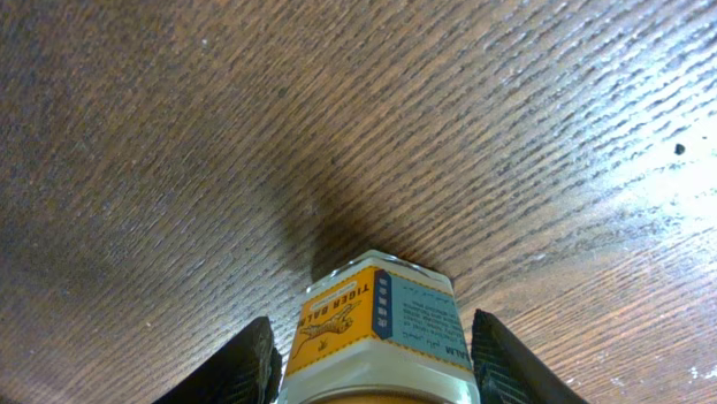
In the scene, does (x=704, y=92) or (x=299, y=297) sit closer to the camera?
(x=704, y=92)

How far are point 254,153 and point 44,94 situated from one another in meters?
0.05

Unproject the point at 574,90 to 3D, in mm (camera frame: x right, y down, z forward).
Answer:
(45, -23, 77)

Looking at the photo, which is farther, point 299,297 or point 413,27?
point 299,297

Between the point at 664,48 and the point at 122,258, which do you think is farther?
the point at 122,258

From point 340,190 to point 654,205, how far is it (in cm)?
7.5

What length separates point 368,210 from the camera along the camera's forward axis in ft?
0.30

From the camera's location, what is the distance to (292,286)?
4.16 inches

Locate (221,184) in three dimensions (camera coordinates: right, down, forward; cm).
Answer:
(-3.4, -0.4, 9.2)

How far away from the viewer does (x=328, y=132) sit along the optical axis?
8.4cm

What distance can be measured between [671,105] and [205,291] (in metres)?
0.12

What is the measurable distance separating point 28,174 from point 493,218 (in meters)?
0.12

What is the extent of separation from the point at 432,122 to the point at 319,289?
50 mm

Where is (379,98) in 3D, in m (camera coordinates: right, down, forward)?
(0.004, -0.022, 0.080)

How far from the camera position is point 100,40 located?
7.8cm

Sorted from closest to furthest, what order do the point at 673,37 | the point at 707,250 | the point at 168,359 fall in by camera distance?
1. the point at 673,37
2. the point at 707,250
3. the point at 168,359

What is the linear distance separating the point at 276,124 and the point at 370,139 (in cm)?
2.1

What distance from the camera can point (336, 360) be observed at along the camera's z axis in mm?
70

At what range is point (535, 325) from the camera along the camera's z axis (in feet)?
0.35

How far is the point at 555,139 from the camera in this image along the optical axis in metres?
0.08

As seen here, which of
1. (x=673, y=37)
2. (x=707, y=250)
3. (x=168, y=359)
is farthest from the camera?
(x=168, y=359)

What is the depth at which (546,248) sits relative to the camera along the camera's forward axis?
9.5 cm

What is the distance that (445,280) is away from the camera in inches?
3.77
